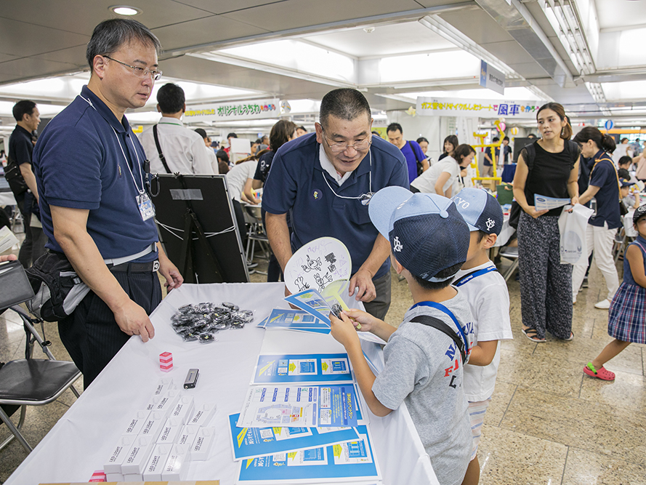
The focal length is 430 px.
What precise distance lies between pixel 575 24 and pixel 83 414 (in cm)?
559

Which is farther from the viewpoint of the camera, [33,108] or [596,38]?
[596,38]

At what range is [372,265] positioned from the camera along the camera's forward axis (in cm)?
171

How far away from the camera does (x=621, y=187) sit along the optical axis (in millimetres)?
5660

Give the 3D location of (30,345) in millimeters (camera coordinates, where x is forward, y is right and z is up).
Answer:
(2058, -1384, -485)

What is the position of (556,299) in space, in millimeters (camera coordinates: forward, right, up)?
(3152, 1742, -427)

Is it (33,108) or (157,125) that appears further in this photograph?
(33,108)

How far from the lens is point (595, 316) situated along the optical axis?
3716 millimetres

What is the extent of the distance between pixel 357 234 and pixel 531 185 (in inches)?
76.4

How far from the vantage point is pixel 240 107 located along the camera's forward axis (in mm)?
8867

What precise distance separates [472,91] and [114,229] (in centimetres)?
1128

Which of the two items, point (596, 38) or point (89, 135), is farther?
point (596, 38)

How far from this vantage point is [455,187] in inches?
184

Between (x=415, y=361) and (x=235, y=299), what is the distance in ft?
3.39

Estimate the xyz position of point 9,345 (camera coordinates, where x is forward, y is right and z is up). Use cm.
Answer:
(328, -236, -78)

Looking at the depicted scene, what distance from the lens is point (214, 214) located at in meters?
2.74

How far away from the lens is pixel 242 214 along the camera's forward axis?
4.62 metres

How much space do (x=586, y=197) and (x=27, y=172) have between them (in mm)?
4867

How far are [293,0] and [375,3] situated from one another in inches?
28.6

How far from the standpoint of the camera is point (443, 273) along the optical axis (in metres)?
1.01

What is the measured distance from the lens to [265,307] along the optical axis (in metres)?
1.73

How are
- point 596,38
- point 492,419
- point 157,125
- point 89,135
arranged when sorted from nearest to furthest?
point 89,135
point 492,419
point 157,125
point 596,38

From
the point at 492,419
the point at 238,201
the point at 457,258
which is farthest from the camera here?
the point at 238,201
